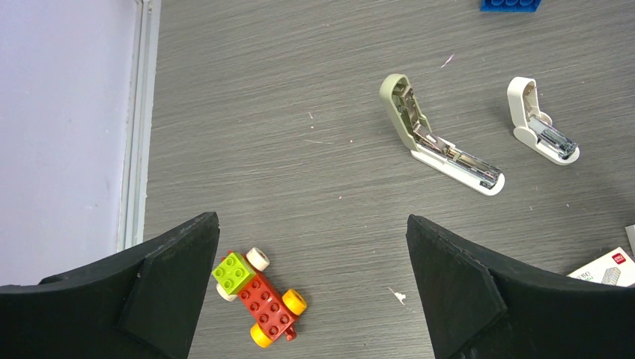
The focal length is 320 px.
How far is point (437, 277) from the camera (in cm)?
11.2
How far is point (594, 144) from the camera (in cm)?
34.1
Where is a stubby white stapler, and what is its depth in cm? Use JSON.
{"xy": [437, 152], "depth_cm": 34.5}
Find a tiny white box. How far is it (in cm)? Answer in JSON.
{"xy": [609, 271], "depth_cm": 29.3}
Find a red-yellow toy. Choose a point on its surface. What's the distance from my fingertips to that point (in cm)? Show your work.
Where the fingertips would meet: pixel (310, 220), depth ≈ 14.9 cm
Red-yellow toy: pixel (276, 310), depth ≈ 33.4 cm
Forward = object depth − fingertip depth = 33.4 − 14.9 = 18.5 cm
Right of the fingertips ≈ -3.9 cm
Down from the fingertips ≈ 11.6 cm
Straight-line distance = √(forward² + right² + down²) = √(18.5² + (-3.9)² + 11.6²) = 22.2 cm
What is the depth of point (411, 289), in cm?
34.1
